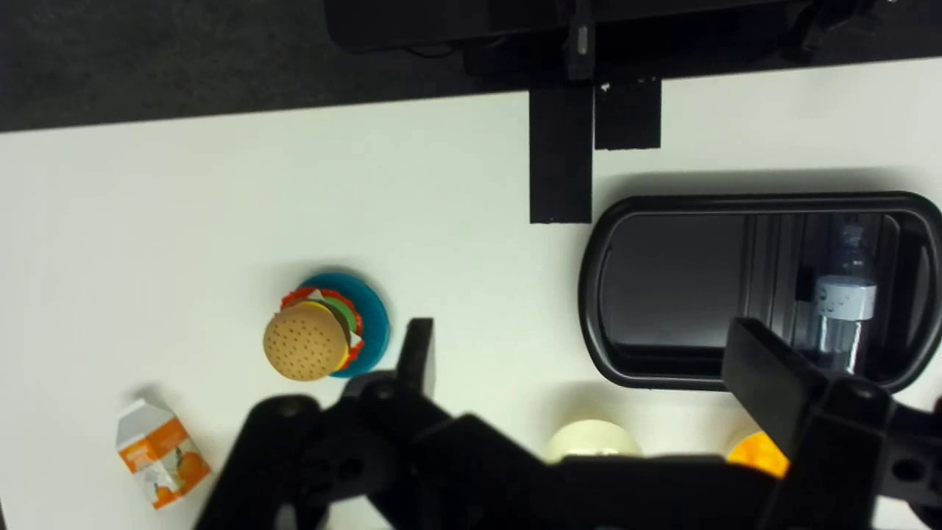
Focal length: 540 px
What's your best estimate of how long the orange carton near column 164, row 457 is? (in mm) Answer in JSON. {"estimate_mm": 111}
Is the black tray near column 677, row 280 farther from the camera than the orange carton near column 164, row 457, or is it the other way around? Answer in JSON. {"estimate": "orange carton"}
Could you work out the distance between the teal dish near column 377, row 324 and the black tray near column 677, row 280? (in mm) Answer in JSON. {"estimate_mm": 258}
From the camera, how far is the teal dish near column 377, row 324? (in mm) Answer in JSON. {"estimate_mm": 483}
What distance separates the toy burger near column 307, row 342 from the camera? (in mm) Answer in JSON. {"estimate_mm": 437}
